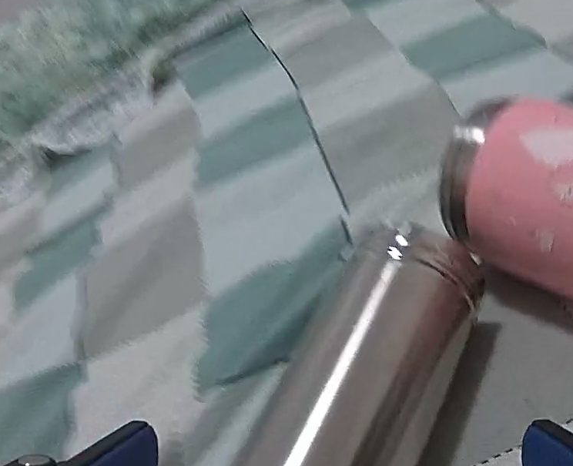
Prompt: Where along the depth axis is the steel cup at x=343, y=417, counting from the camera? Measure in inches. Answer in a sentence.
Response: The camera is separated from the steel cup at x=343, y=417 by 7.1in.

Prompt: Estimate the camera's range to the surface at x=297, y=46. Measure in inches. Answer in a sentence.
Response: The scene depth at the surface at x=297, y=46 is 22.4in.

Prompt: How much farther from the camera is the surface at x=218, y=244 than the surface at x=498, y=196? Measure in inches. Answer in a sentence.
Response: Relative to the camera, the surface at x=218, y=244 is deeper than the surface at x=498, y=196 by 6.2in.

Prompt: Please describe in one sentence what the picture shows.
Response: The picture shows a shiny metallic cylinder and a pink cylindrical object lying on a fabric patterned with green, grey and pale patches, with dark gripper tips visible at the lower edge.

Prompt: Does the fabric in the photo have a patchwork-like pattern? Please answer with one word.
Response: Yes

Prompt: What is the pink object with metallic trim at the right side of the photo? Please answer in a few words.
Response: A pink cylindrical container

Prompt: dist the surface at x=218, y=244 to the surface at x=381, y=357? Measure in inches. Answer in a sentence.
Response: The distance of the surface at x=218, y=244 from the surface at x=381, y=357 is about 7.8in.

